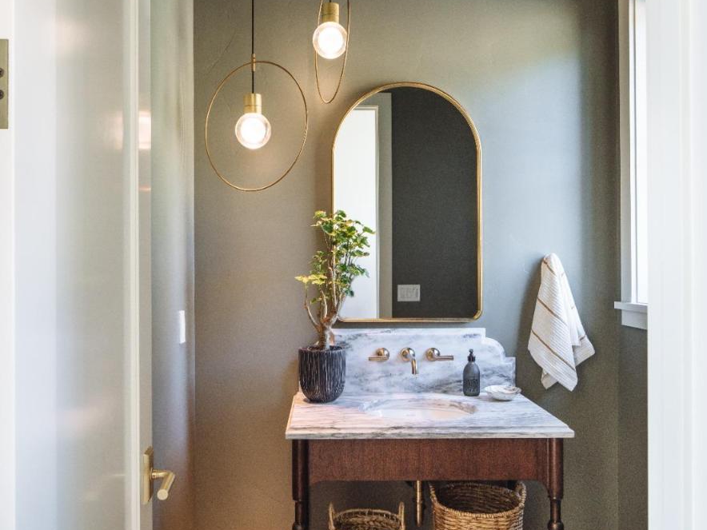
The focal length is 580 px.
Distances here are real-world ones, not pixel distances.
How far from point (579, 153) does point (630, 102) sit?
26 cm

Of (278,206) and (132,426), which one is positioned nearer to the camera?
(132,426)

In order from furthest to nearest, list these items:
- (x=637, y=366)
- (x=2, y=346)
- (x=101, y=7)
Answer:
(x=637, y=366) → (x=101, y=7) → (x=2, y=346)

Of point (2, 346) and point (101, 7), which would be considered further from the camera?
point (101, 7)

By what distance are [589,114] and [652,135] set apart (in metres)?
1.85

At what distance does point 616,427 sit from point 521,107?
1.34 meters

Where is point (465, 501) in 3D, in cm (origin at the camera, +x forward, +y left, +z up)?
(214, -41, -88)

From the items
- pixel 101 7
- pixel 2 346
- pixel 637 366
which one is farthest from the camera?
pixel 637 366

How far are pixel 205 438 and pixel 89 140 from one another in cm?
176

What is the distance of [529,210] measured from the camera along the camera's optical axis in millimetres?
2369

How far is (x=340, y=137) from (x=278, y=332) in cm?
82

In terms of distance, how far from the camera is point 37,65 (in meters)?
0.61

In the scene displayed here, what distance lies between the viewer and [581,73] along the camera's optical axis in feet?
7.88

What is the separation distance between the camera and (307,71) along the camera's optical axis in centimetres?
233

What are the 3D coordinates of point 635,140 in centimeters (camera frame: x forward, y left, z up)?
(232, -109, 48)

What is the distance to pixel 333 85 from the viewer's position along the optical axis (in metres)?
2.34

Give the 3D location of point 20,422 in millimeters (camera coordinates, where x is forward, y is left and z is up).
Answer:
(568, 339, -160)

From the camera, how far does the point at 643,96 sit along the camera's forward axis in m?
2.30

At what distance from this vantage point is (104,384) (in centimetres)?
80

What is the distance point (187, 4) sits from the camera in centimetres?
219

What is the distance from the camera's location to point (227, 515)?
89.3 inches

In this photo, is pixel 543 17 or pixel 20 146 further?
pixel 543 17

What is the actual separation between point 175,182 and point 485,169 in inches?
47.4
